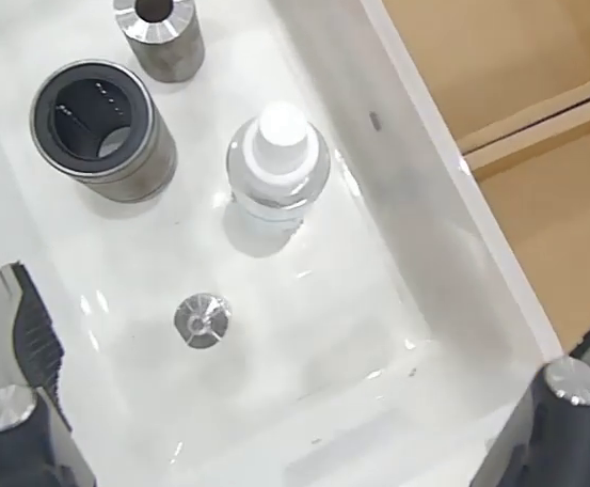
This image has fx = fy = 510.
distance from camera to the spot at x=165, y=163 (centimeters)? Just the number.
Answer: 25.8
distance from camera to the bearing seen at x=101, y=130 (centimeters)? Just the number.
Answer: 27.2
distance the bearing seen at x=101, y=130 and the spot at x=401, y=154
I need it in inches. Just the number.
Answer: 6.2
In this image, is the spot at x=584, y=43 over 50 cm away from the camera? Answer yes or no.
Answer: no
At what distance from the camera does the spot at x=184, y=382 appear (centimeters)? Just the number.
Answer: 27.8
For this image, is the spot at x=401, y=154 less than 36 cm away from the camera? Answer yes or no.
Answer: yes
